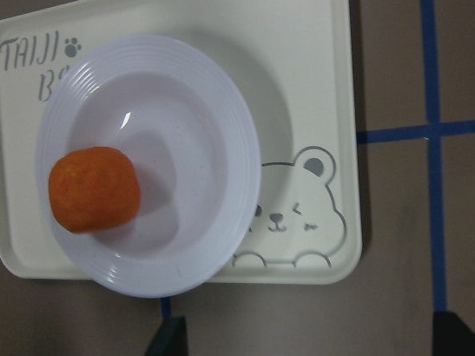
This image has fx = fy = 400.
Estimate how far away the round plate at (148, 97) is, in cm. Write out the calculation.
Actual span ≈ 22.1 cm
Edge pixels: (148, 36), (148, 296)
Apparent span = 296 - 36 = 260 px
Distance from the camera = focal length × actual span / apparent span = 400 × 22.1 / 260 = 34.0 cm
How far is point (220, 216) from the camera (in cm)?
33.3
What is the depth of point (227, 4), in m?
0.340
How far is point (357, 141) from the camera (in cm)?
31.8
